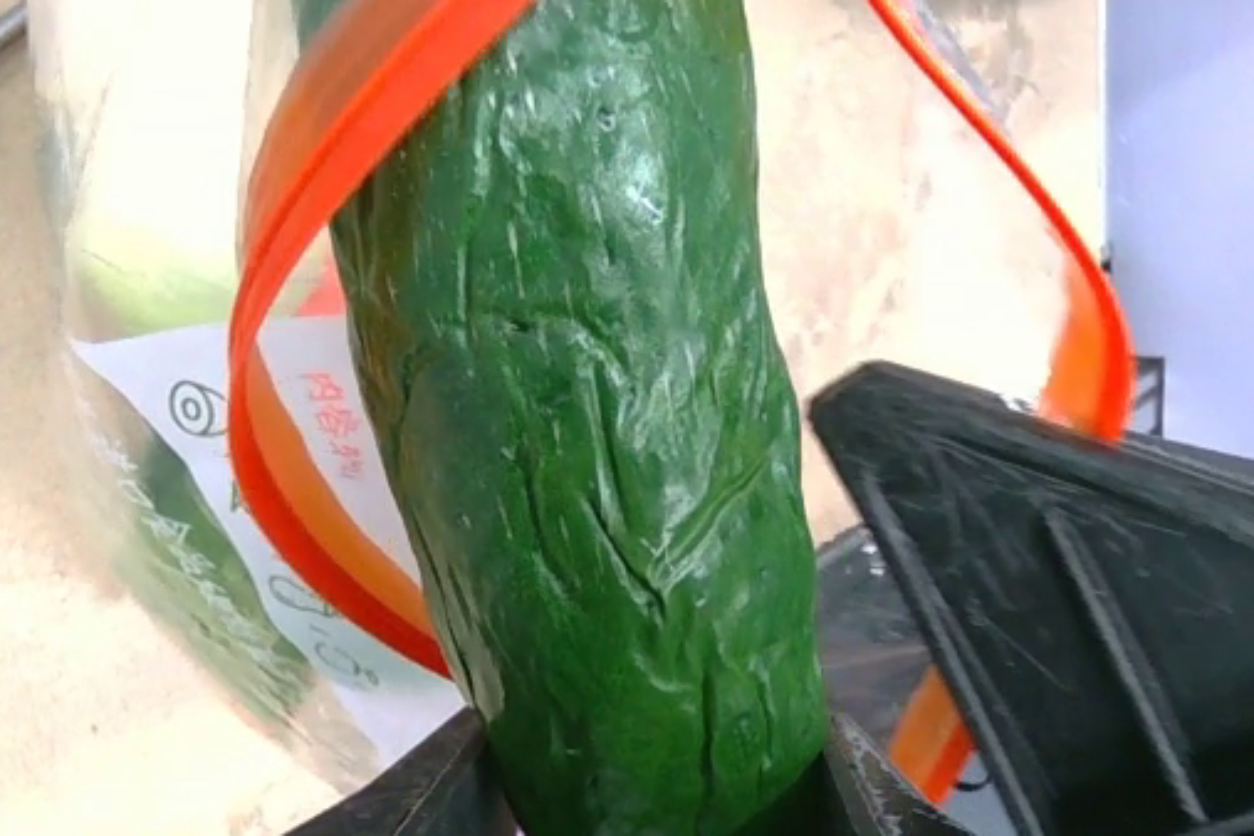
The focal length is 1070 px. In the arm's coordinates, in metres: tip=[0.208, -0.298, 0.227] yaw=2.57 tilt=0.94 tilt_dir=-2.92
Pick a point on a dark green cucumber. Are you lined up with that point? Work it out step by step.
Dark green cucumber: at (570, 364)
Going straight down, the gripper lands at: (158, 503)
Offset right in the picture ≈ -0.032 m, ignoring height (the point only appears right of the landing spot because of the viewpoint)
Offset up in the picture ≈ 0.051 m
Picture right, in the arm's axes = (cos(yaw), sin(yaw)) = (cos(2.57), sin(2.57)) = (-0.841, 0.541)
Picture up, in the arm's axes = (-sin(yaw), cos(yaw)) = (-0.541, -0.841)
Move = offset right · picture right + offset up · picture up = -0.032 · (-0.841, 0.541) + 0.051 · (-0.541, -0.841) = (-0.001, -0.060) m
Target = tip + move = (0.208, -0.298) + (-0.001, -0.060) = (0.207, -0.358) m
Length of the move = √((-0.001)² + (-0.060)²) = 0.060 m
Lined up (within 0.02 m)? 0.060 ≥ 0.02, so no
